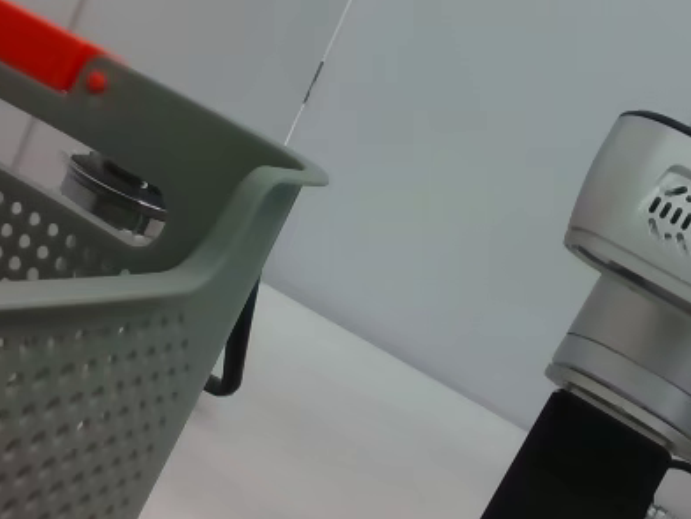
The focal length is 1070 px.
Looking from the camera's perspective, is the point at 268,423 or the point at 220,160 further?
the point at 268,423

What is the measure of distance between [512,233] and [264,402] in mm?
315

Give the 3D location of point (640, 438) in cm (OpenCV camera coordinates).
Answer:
(10.7, 6.5, 38.8)

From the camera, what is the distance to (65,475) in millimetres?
321

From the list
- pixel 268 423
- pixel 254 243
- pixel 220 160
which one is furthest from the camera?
pixel 268 423

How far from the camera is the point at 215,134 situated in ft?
1.36

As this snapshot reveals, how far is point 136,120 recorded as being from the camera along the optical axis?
0.43m

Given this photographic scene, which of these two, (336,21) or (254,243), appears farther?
(336,21)

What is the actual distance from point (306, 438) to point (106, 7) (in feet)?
0.97

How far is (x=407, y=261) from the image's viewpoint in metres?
0.97

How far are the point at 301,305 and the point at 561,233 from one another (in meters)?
0.25

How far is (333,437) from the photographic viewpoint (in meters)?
0.71

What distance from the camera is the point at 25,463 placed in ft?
0.97

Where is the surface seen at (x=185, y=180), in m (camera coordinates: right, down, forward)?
(-0.062, -0.031, 0.418)

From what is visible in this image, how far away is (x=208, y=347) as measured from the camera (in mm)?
367

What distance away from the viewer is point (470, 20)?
3.099 ft

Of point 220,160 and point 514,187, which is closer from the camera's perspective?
point 220,160

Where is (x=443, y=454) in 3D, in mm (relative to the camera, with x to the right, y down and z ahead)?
(70, 139, 771)

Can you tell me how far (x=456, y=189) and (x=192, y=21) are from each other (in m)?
0.30

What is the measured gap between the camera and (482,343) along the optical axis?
37.07 inches

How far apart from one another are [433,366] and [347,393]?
17.0cm

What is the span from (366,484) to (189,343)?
1.097 ft

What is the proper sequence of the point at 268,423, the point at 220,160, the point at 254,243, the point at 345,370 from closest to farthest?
1. the point at 254,243
2. the point at 220,160
3. the point at 268,423
4. the point at 345,370
